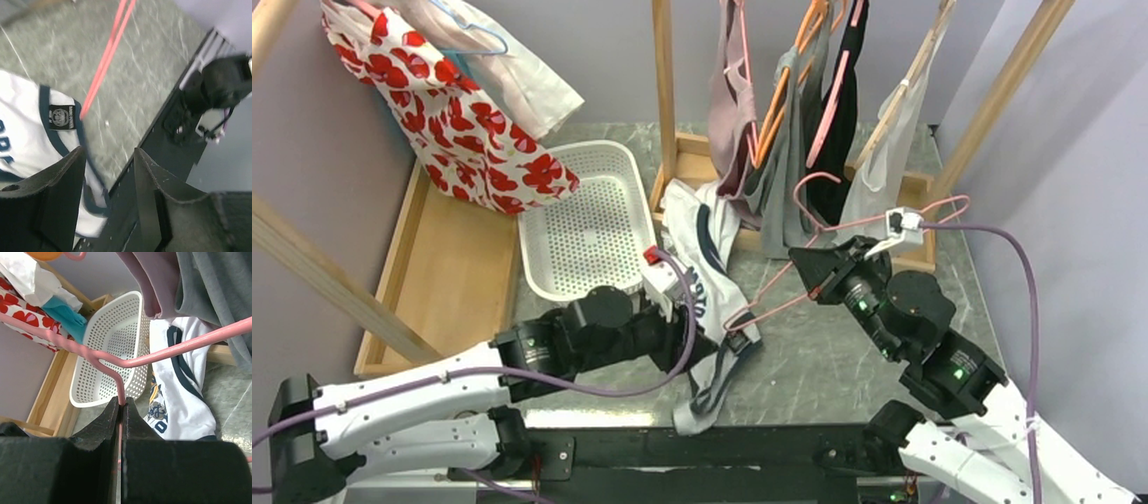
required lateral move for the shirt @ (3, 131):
left
